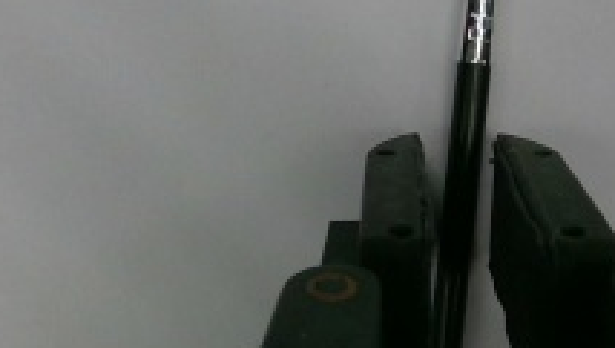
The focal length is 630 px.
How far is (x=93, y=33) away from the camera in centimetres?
11.3

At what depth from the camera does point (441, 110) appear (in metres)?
0.11

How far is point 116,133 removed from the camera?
114 millimetres

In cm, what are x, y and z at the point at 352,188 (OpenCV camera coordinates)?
(0.8, 0.3, 11.1)

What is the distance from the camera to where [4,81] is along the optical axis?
116mm

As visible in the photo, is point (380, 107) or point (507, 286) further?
point (380, 107)

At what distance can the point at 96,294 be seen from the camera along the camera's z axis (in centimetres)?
11.8

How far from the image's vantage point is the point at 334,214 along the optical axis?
11.2cm

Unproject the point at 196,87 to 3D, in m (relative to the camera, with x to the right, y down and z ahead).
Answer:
(-0.019, -0.015, 0.112)

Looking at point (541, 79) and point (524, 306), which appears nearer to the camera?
point (524, 306)

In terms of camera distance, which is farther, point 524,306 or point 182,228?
point 182,228

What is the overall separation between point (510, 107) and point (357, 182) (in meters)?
0.03

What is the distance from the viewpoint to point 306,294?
0.222 feet

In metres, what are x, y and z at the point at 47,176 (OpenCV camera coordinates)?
(-0.045, 0.000, 0.117)

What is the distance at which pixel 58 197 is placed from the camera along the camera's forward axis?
0.383ft

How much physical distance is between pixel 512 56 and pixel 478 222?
1.24 inches

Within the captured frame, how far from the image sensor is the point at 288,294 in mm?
68

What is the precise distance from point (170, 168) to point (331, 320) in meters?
0.06

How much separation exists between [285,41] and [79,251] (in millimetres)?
52

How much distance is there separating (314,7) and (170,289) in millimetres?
56
